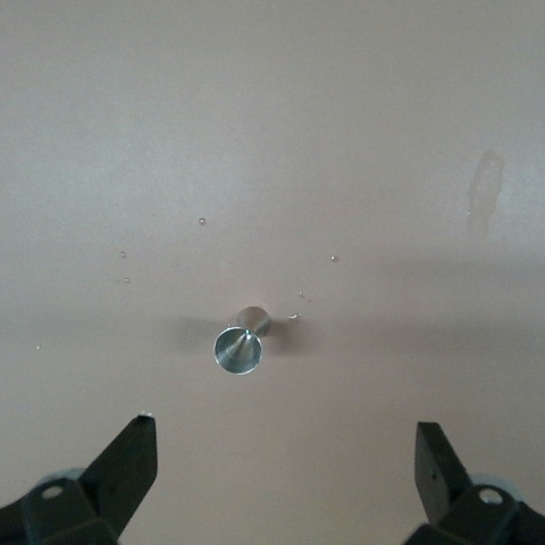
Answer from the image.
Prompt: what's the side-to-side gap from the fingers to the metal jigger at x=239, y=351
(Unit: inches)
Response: The TCP must translate sideways to align with the metal jigger at x=239, y=351, by 2.6in to the left.

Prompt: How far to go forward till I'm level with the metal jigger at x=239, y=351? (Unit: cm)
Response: Projected onto the approach axis, the distance from the fingertips to the metal jigger at x=239, y=351 comes to 27.5cm.

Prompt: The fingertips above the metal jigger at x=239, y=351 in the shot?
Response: No.

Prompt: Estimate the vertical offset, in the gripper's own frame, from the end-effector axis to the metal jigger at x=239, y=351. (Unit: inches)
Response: The gripper's vertical error to the metal jigger at x=239, y=351, expressed in its own frame, is 1.4in down.

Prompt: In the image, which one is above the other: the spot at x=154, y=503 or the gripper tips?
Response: In the image, the gripper tips are above the spot at x=154, y=503.

